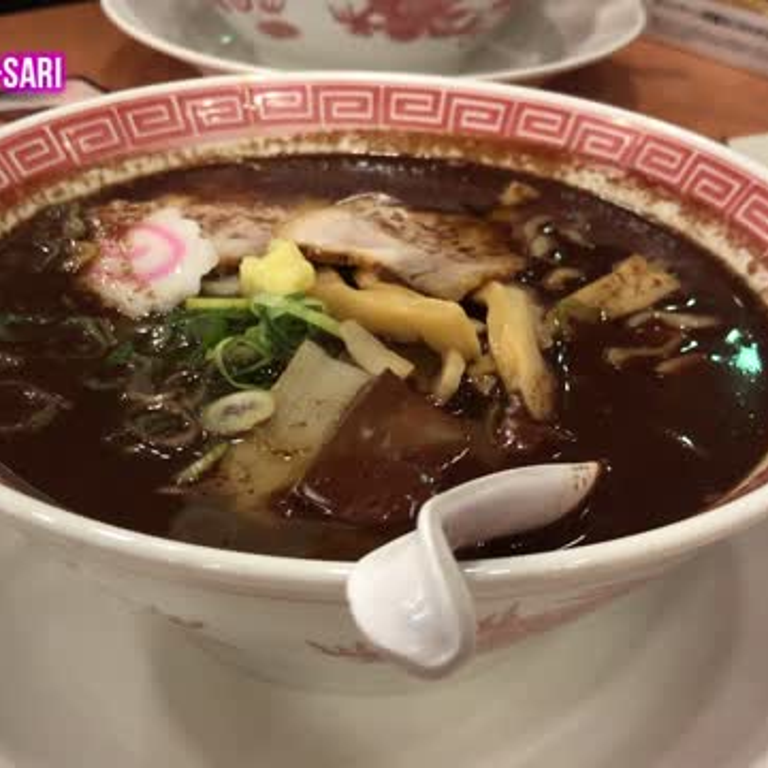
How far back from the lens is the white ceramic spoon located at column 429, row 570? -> approximately 10.4 in
